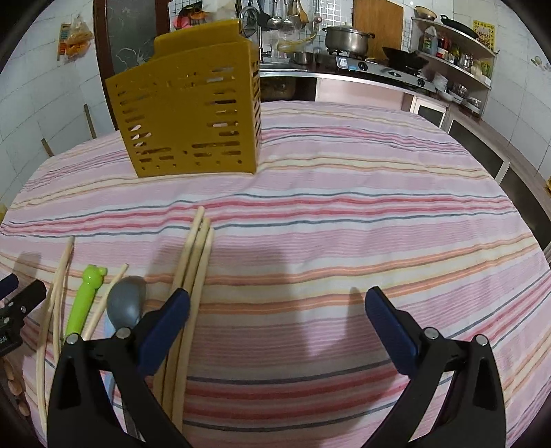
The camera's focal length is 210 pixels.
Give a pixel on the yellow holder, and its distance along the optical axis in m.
(193, 120), 0.168 m
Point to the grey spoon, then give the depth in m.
(125, 303), 0.104 m
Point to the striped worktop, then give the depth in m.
(344, 213), 0.164 m
